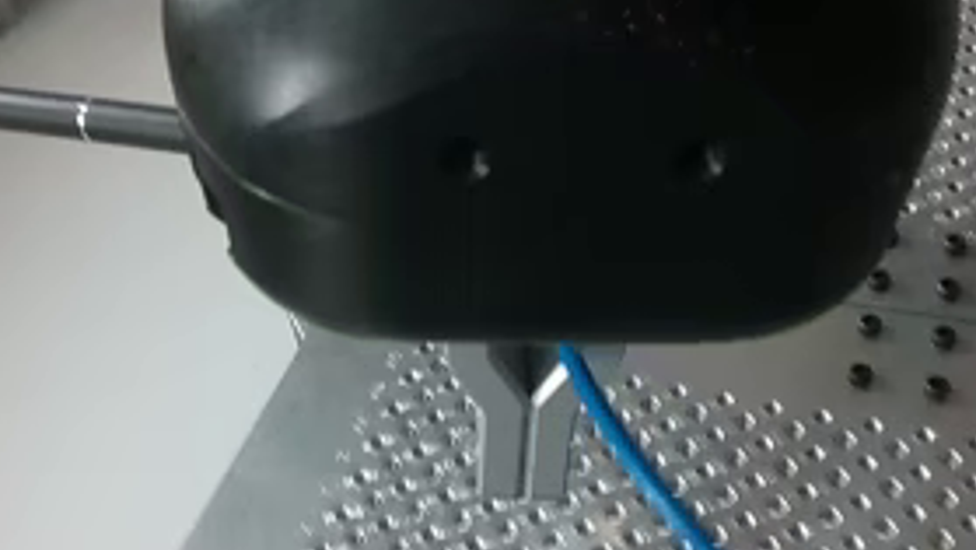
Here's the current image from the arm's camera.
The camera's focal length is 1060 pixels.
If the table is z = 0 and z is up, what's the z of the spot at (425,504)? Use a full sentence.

Measured up from the table, the spot at (425,504) is at 0.0 cm.

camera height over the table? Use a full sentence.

The camera is 36.5 cm above the table.

